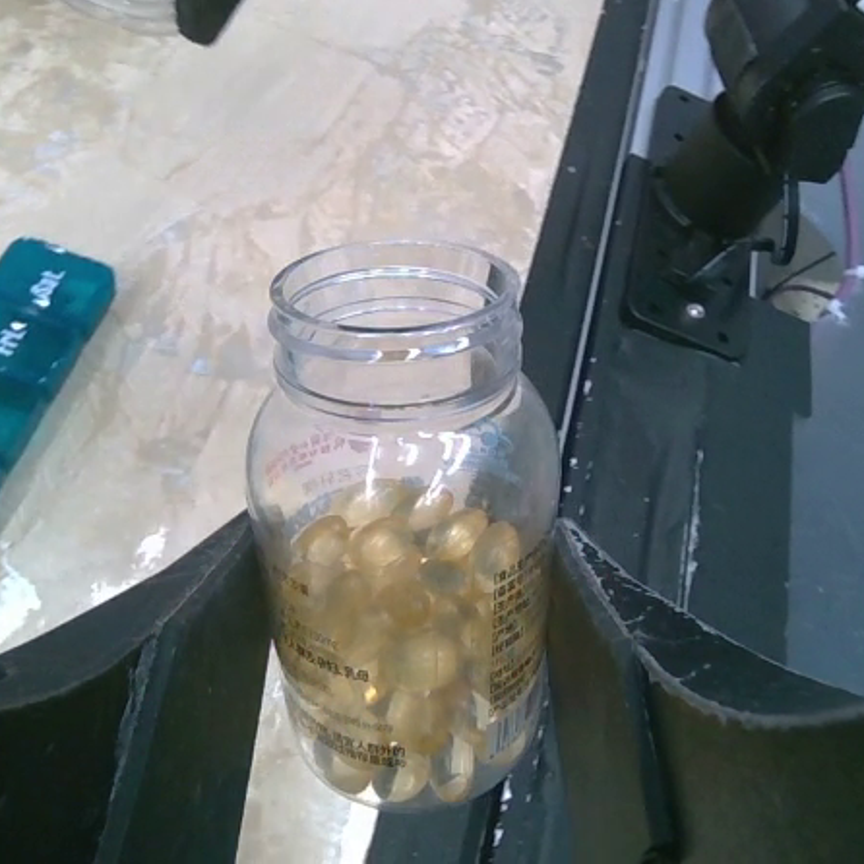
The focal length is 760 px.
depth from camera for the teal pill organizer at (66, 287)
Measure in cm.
about 28.3 centimeters

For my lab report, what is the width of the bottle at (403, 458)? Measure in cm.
about 4.6 centimeters

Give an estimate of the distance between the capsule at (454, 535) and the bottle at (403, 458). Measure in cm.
about 1.4 centimeters

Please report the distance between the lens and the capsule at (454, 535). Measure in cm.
about 10.8 centimeters

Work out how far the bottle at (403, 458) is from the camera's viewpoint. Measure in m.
about 0.104 meters

